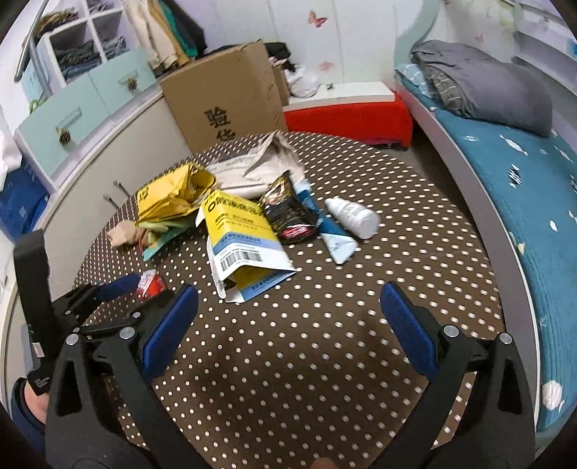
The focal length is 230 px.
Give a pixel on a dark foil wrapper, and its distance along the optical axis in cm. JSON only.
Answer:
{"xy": [288, 211], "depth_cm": 21.8}

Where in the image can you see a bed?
(527,200)

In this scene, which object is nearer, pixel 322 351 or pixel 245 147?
pixel 322 351

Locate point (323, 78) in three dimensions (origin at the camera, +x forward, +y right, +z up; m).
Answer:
(1.282, 0.240, 1.065)

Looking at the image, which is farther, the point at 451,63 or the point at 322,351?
the point at 451,63

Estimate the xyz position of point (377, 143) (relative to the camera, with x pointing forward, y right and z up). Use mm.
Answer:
(1285, 573, 573)

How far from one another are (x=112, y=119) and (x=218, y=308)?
3.175 feet

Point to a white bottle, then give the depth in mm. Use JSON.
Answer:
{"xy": [352, 216], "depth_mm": 185}

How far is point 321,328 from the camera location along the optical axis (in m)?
0.162

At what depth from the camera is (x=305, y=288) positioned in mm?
184

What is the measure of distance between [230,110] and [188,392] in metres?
0.999

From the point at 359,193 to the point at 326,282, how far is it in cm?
10.6

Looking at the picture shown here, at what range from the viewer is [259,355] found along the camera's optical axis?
0.518 feet

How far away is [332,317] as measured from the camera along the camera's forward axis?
0.539 ft

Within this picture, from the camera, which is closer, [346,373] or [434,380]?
[434,380]

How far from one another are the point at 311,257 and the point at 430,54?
146.2cm

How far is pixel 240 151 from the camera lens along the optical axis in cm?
33.3

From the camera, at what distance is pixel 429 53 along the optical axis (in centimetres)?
81.1

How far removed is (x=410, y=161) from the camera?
1.231 m

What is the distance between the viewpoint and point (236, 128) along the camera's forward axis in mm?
939
